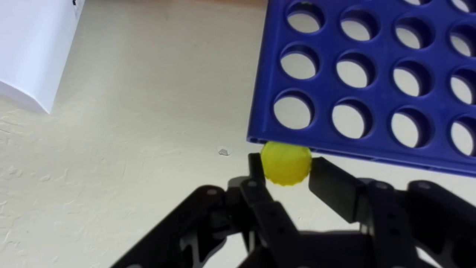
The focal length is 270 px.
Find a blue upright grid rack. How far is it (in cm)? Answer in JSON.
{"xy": [327, 89], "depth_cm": 16.7}
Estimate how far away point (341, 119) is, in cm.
39.1
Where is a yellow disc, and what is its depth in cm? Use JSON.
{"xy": [285, 159], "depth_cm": 15.7}
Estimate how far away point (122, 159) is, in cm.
36.5
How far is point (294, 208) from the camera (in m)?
0.36
